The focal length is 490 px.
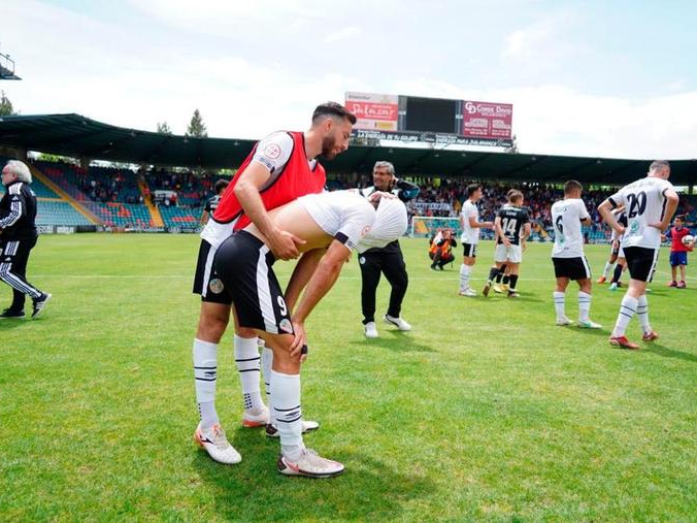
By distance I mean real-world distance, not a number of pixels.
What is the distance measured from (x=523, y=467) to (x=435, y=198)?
178 feet

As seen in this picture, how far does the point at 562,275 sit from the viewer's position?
322 inches

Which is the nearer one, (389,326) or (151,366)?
(151,366)

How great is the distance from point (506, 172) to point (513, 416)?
187 ft

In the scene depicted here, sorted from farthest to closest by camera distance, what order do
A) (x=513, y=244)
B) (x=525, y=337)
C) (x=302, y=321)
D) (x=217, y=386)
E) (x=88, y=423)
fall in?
(x=513, y=244) → (x=525, y=337) → (x=217, y=386) → (x=88, y=423) → (x=302, y=321)

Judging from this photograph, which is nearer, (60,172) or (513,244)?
(513,244)

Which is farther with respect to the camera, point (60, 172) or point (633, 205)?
point (60, 172)

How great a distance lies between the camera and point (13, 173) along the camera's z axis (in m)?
7.31

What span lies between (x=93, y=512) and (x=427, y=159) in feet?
171

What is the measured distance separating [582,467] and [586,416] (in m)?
0.97

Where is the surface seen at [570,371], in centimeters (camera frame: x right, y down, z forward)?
(241, 119, 522)

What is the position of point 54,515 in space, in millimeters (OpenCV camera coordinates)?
(-1509, 1301, 2539)

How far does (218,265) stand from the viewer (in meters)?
2.92

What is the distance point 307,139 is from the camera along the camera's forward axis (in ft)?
10.8

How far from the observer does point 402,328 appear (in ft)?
23.9

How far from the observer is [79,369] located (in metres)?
4.98

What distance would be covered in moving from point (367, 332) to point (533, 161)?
1984 inches

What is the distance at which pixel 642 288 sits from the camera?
21.7ft

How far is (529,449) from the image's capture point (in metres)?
3.34

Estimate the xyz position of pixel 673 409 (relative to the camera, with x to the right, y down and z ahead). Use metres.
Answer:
(2.81, 1.27, 4.15)

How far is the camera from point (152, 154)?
5134 cm

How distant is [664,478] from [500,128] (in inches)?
2070

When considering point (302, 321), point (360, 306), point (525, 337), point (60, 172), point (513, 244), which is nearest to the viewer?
point (302, 321)
